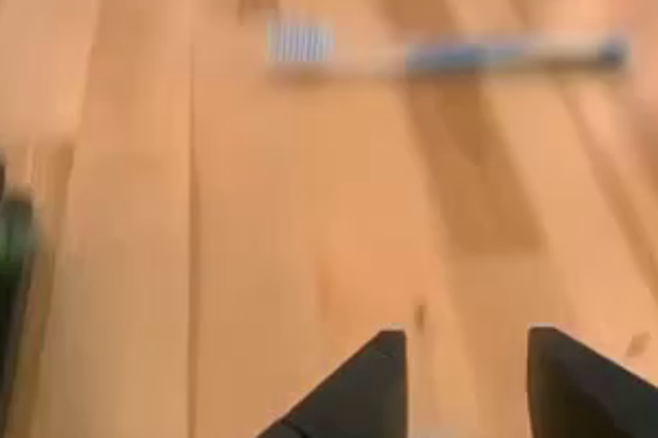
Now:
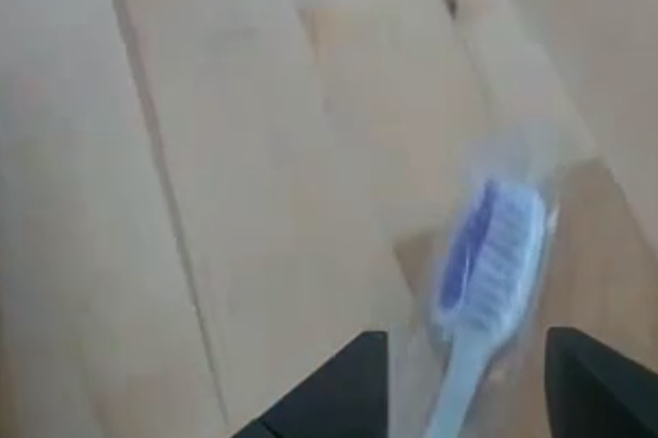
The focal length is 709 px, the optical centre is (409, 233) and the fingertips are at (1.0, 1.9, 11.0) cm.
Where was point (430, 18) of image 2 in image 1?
[404, 320]
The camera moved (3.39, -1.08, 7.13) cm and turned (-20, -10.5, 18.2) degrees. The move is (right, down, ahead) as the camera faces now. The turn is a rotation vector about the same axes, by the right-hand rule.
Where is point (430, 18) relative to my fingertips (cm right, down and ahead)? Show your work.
Match in image 1: (404, 320)
Lens distortion: small
Corrected for the turn = (404, 320) rotated by (20, 10.5, -18.2) degrees = (524, 48)
Disparity in x = 524 - 430 = 94 px
Pixels from centre = 524 - 409 = 115 px
Depth = (focal length · move right - pixels from centre · move ahead) / disparity = (709 · 3.39 - 115 · 7.13) / 94 = (2403.51 - 819.95) / 94 = 1583.56 / 94 = 16.8 cm
Right of the camera = (x - centre x) · depth / focal length = (430 - 409) · 16.8 / 709 = 0.5 cm
Down from the camera = (y - centre y) · depth / focal length = (18 - 233) · 16.8 / 709 = -5.1 cm
Offset = (right, down, depth) - fingertips = (0.5, -5.1, 16.8) - (1.0, 1.9, 11.0) = (-0.5, -7.0, 5.8) cm
Between the fingers? no
